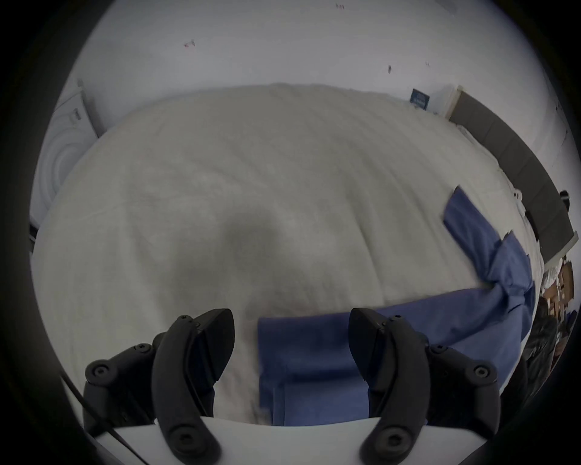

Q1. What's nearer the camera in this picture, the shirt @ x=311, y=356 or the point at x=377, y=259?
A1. the shirt @ x=311, y=356

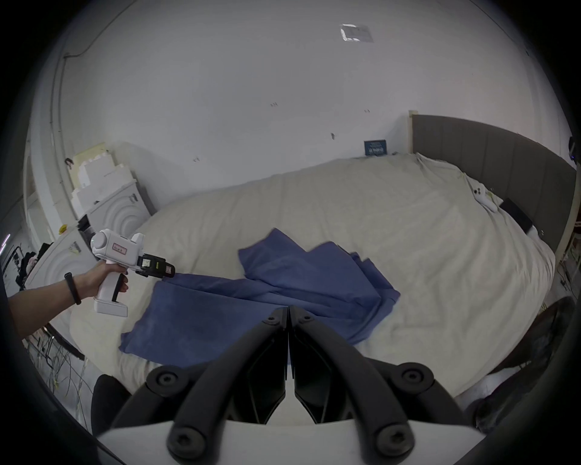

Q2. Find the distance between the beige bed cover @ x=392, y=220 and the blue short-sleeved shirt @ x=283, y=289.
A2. I'd say 34.9 cm.

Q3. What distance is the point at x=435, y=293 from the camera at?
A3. It's about 23.3 cm away.

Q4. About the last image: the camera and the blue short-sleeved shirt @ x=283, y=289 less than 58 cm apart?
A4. yes

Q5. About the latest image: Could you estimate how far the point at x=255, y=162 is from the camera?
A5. About 112.2 cm.

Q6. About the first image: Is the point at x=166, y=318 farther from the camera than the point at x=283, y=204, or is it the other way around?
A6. The point at x=283, y=204 is deeper.

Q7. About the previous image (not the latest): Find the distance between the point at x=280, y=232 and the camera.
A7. 14.8 cm from the camera.

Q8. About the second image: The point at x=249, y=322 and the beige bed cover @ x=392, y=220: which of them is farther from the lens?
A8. The beige bed cover @ x=392, y=220, by depth.

